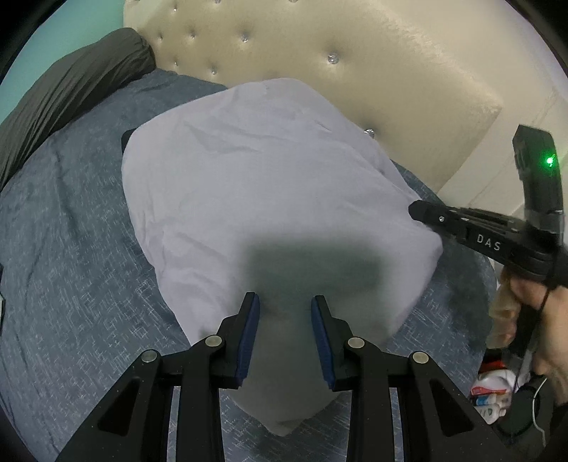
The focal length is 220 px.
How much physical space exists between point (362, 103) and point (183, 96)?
40.8 centimetres

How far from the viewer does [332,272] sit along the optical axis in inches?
6.05

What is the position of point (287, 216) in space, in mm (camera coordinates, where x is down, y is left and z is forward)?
(-18, -2, 167)

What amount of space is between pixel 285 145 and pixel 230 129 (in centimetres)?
6.5

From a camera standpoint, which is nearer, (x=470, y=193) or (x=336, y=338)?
(x=336, y=338)

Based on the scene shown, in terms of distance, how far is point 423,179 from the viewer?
31.9cm

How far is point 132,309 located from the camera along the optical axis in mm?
195

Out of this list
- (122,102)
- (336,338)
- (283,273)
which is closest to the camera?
(336,338)

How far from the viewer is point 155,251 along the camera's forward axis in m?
0.163

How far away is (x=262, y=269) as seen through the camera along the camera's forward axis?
149mm

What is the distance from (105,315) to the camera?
18.4 centimetres

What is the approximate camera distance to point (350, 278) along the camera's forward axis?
153 mm

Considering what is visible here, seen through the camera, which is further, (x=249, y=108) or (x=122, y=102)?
(x=122, y=102)

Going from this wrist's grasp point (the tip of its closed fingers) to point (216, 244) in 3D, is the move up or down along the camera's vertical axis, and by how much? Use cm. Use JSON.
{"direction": "up", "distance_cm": 3.2}

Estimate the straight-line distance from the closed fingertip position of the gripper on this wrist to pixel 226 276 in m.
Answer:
0.043

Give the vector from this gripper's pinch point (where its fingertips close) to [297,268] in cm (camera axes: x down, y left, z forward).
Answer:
(-1.6, -0.9, 2.1)

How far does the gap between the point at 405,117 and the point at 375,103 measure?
0.053 m

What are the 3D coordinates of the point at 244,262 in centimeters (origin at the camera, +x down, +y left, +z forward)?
(1.5, 2.8, 14.9)

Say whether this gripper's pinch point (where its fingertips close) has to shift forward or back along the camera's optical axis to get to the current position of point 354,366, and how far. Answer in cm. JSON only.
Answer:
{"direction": "back", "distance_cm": 6.3}

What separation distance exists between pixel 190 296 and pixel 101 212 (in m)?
0.255

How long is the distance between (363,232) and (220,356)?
13.9cm

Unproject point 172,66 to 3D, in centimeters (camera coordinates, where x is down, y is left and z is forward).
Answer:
(-54.0, 35.1, 45.4)

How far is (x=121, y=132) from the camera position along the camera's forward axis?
33.8 centimetres

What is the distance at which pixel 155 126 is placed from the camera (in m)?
0.218

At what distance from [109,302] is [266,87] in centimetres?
33.5

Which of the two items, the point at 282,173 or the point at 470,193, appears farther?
the point at 470,193

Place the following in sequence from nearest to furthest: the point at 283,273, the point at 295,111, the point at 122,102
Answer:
the point at 283,273 → the point at 295,111 → the point at 122,102
